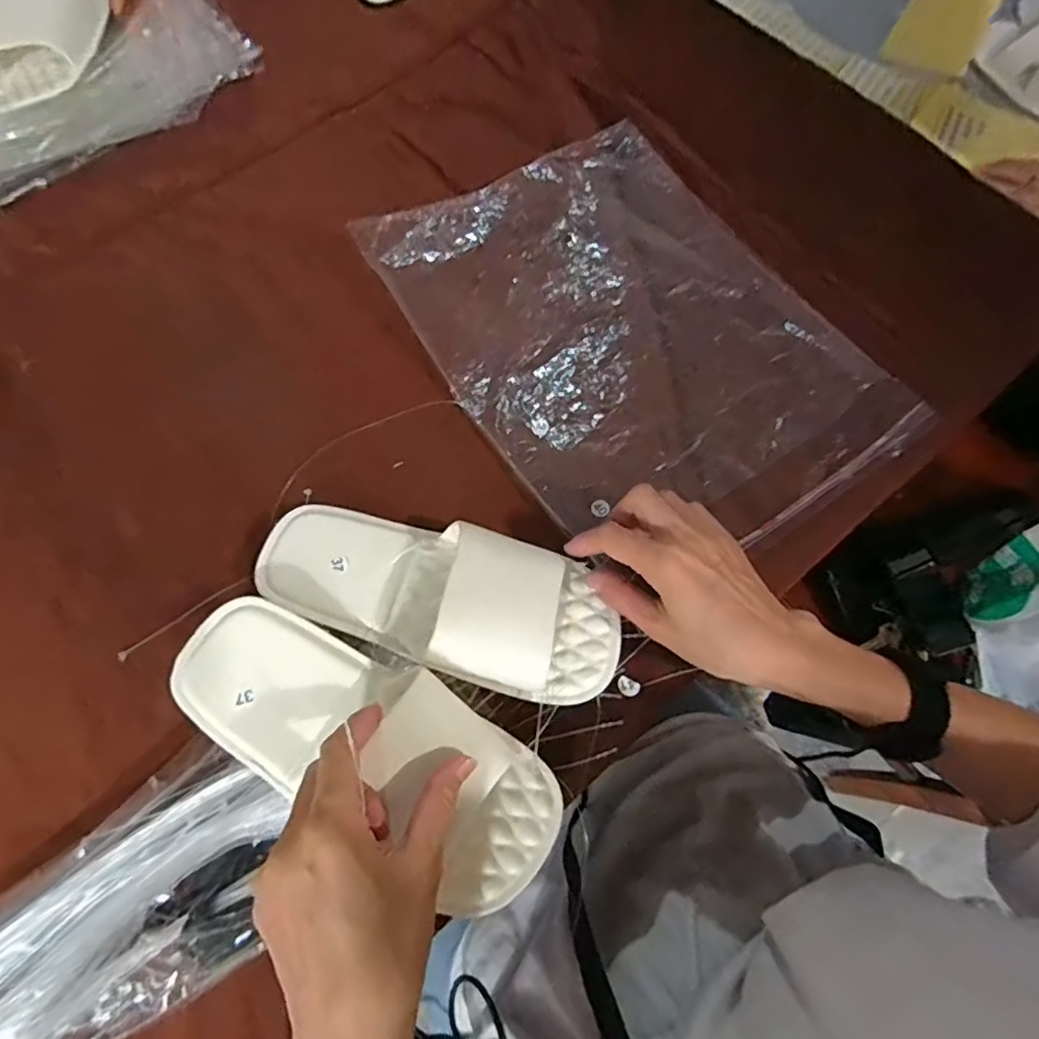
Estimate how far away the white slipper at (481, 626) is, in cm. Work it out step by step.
Edges: (266, 538), (618, 663)
Real size parallel to the image plane ≈ 23.5 cm
Size in the image = √((618 - 266)² + (663 - 538)²) = 374 px
Focal length ≈ 580 px
Distance from the camera = focal length · real size / size in the image = 580 · 23.5 / 374 = 36.4 cm
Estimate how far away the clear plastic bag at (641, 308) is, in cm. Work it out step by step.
Edges: (352, 222), (930, 426)
Real size parallel to the image plane ≈ 48.6 cm
Size in the image = √((930 - 352)² + (426 - 222)²) = 613 px
Distance from the camera = focal length · real size / size in the image = 580 · 48.6 / 613 = 46.0 cm
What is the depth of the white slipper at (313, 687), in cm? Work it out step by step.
Edges: (202, 622), (539, 871)
Real size parallel to the image plane ≈ 23.3 cm
Size in the image = √((539 - 202)² + (871 - 622)²) = 419 px
Distance from the camera = focal length · real size / size in the image = 580 · 23.3 / 419 = 32.3 cm
